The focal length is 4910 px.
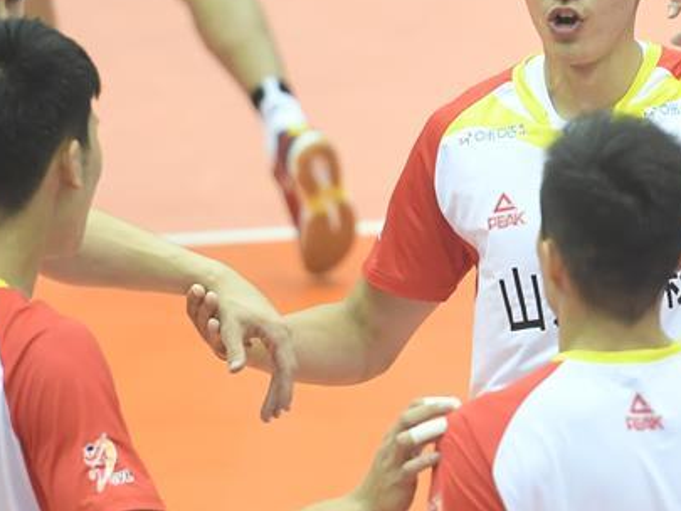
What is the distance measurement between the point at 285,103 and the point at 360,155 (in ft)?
7.05

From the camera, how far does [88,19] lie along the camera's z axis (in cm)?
2315

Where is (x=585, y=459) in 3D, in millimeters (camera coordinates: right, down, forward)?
(361, 300, 7216)

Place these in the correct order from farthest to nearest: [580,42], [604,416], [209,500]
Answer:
[209,500], [580,42], [604,416]

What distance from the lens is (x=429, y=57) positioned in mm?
21731

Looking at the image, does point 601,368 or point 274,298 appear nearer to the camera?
point 601,368

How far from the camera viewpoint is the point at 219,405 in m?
16.7

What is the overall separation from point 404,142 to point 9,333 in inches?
504

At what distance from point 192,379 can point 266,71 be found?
1590mm

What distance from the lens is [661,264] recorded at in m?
7.31

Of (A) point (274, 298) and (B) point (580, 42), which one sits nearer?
(B) point (580, 42)

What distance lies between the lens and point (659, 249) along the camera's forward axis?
727 centimetres

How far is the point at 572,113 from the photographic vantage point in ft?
31.3

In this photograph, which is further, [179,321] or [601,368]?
[179,321]

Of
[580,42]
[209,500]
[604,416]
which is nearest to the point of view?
[604,416]

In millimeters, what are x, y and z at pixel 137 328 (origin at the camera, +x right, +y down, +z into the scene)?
(-743, 267, 17934)

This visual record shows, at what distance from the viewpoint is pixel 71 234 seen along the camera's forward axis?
7.98 m

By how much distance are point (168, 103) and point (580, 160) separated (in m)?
14.2

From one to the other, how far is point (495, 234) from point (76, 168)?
5.48 feet

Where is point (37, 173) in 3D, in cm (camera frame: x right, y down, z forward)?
(-48, -13, 775)

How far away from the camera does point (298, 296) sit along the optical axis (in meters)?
17.9

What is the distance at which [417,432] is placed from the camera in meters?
7.40

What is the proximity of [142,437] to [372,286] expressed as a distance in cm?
616
